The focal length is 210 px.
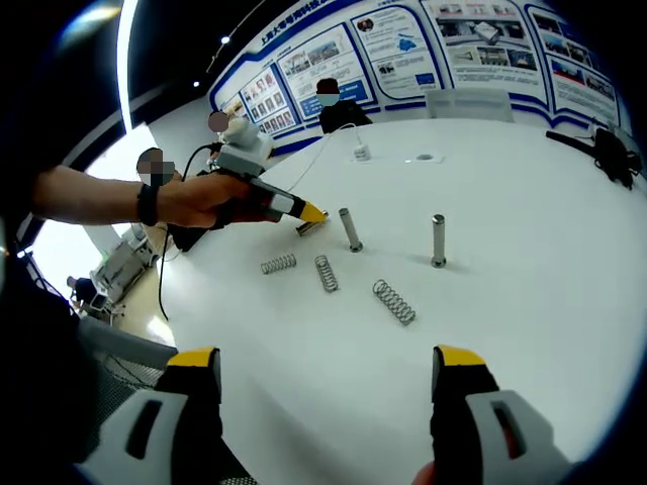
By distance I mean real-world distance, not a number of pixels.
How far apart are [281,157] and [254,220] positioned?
3503 mm

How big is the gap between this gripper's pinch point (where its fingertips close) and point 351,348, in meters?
0.06

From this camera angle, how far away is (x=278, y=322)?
0.727ft

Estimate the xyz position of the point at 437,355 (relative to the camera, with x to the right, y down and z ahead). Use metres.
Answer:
(0.059, 0.056, 0.093)

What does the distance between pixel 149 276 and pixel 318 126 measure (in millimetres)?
3712

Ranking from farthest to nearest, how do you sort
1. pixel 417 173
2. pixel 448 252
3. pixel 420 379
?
1. pixel 417 173
2. pixel 448 252
3. pixel 420 379

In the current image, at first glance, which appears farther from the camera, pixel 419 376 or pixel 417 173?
pixel 417 173

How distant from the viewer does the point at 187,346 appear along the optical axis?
234 mm

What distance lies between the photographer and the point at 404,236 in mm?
255

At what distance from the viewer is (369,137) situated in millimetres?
733

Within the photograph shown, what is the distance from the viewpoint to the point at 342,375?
0.15 meters

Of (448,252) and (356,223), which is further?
(356,223)

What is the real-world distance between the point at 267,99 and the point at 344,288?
11.371 feet

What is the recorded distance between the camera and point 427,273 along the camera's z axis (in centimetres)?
20.2

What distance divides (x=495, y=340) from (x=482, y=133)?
26.25 inches

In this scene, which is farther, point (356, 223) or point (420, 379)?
point (356, 223)

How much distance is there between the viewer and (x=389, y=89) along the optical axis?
1.63 metres

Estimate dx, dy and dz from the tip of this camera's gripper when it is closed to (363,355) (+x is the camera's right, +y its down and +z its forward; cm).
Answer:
(2.6, 2.7, 3.7)

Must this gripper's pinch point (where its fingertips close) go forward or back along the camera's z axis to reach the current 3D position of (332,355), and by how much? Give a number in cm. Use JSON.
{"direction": "forward", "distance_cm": 4.7}

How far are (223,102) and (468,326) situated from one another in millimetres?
4811

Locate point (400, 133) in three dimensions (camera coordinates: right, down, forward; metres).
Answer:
(0.267, -0.424, 0.657)

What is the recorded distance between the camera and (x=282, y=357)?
0.609 feet

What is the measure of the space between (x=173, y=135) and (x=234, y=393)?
4904 mm

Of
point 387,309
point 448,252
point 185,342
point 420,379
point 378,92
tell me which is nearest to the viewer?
point 420,379

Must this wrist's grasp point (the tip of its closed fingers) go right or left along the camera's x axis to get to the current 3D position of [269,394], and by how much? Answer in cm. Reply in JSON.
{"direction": "left", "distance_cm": 5.7}

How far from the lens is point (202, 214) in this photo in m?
0.23

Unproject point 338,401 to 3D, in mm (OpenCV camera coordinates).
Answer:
(8, 119, 137)
